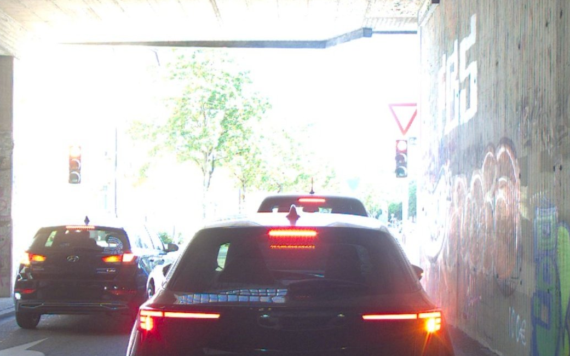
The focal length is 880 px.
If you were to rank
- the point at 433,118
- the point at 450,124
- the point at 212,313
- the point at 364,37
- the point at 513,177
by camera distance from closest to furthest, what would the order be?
the point at 212,313 → the point at 513,177 → the point at 450,124 → the point at 433,118 → the point at 364,37

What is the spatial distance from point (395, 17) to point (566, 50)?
343 inches

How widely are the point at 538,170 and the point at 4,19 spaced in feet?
33.8

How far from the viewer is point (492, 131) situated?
9.96 m

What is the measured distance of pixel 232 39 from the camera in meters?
17.4

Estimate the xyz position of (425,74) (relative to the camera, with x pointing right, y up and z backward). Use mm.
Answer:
(2442, 1709, -15358)

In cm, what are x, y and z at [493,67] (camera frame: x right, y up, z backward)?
(236, 119, -998)

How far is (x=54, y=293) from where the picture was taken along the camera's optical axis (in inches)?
436

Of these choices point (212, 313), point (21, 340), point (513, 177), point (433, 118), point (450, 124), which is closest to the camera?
point (212, 313)

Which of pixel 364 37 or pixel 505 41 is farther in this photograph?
pixel 364 37

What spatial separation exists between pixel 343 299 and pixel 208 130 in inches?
1980

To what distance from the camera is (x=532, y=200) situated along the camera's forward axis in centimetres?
827

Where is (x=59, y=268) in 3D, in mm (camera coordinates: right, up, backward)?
(-2903, -1111, -11571)

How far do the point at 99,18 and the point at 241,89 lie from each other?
3926 centimetres

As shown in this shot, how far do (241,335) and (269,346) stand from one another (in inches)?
7.1

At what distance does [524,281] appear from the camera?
8.49 m

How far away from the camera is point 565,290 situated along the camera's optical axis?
7.11 meters

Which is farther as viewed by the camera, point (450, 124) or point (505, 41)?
point (450, 124)

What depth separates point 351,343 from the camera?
168 inches

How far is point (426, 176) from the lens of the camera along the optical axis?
14935 millimetres

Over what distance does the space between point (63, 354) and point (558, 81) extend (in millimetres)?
5982

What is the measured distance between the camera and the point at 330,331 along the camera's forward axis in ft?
13.9

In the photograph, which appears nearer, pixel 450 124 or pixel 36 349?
pixel 36 349
